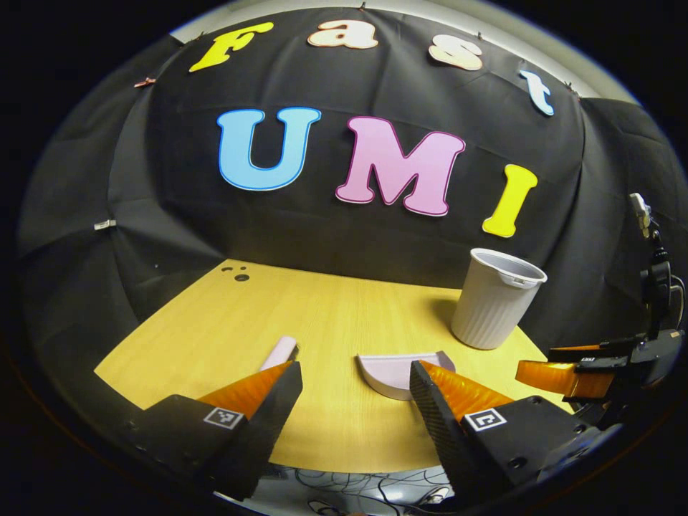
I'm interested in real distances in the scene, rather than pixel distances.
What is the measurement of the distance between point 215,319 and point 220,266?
15.14 inches

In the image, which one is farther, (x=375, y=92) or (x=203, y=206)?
(x=203, y=206)

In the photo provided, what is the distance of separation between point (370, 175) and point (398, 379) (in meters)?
0.64

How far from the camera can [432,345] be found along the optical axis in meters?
0.54

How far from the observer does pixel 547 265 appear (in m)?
0.76

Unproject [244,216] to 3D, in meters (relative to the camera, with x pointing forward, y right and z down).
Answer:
(0.750, -0.353, -0.170)

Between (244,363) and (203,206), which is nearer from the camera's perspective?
(244,363)

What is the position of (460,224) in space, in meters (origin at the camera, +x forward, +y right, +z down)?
(0.717, 0.403, -0.134)

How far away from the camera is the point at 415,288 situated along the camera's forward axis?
0.86 metres

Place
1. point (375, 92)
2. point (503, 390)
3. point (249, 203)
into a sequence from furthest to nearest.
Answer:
point (249, 203), point (375, 92), point (503, 390)

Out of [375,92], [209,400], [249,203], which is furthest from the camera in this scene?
[249,203]

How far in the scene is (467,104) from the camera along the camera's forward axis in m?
0.51

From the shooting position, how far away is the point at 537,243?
730 millimetres

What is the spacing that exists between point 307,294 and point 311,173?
44.1 cm

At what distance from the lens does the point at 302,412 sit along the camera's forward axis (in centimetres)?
31.6

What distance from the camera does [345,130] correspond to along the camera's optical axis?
0.60 metres

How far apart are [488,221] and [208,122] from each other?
3.540 feet

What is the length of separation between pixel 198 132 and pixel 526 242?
136.2 centimetres

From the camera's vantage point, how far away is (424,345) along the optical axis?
53.8 cm

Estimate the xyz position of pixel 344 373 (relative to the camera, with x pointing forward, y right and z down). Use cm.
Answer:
(42.7, -0.2, 27.7)

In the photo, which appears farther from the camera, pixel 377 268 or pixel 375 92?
pixel 377 268

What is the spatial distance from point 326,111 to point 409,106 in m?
0.26

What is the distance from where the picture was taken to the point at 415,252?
78.4cm
